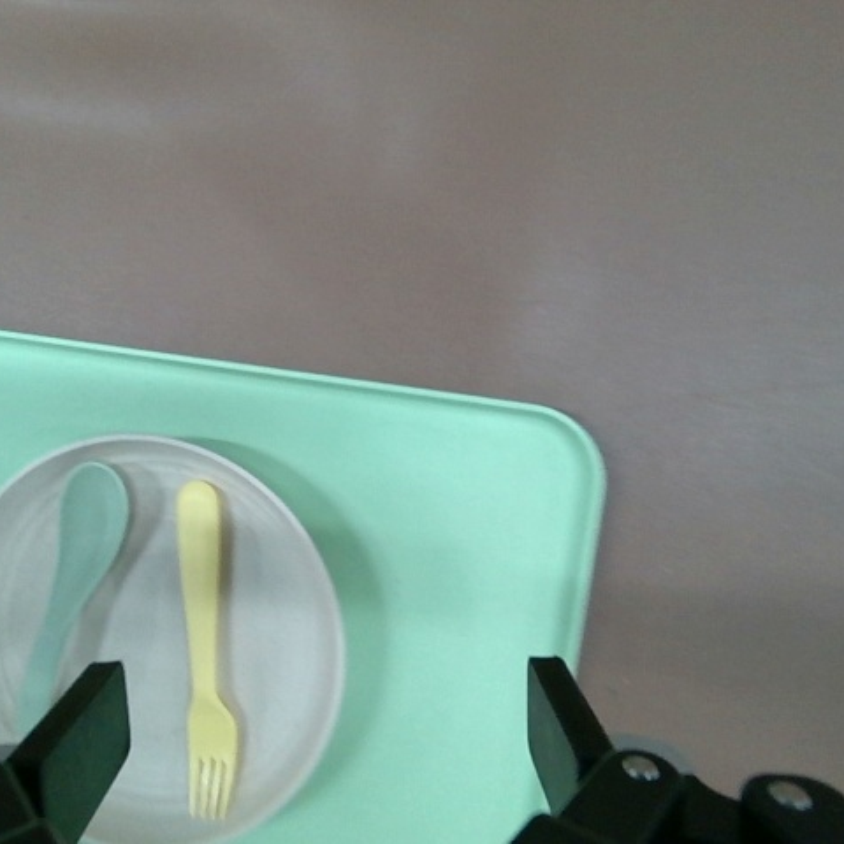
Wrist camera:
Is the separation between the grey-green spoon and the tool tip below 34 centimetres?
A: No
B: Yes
B
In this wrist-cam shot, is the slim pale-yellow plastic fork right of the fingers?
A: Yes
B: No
B
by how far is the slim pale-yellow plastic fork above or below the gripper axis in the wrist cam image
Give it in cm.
Up: 0.5 centimetres
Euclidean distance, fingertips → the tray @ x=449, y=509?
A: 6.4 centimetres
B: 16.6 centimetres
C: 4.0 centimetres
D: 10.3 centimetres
B
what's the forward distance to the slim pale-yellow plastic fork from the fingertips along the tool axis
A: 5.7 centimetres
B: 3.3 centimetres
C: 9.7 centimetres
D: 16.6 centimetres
D
